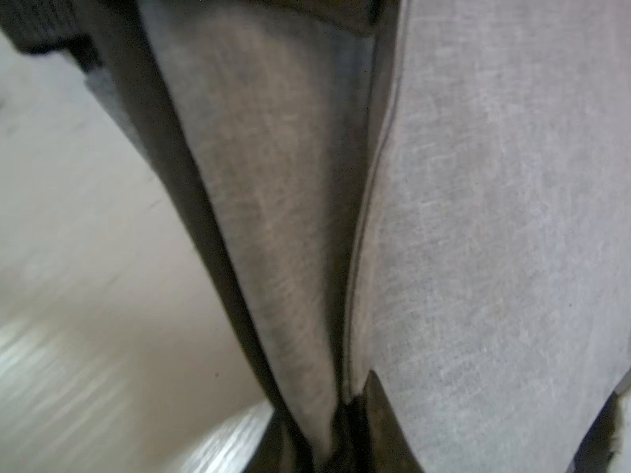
Prompt: How far does the point at (595,171) lie from the point of view of this shot in inches? Format: JSON
Response: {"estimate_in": 6.0}

Prompt: If you measured straight from the point at (68,347) to the point at (86,199) with a ruler, what would you get in inches? Format: JSON
Response: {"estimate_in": 1.4}

Prompt: Camera-wise, the point at (86,199) or the point at (540,297), which is closer? Format: JSON
Response: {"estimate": "point at (86,199)"}

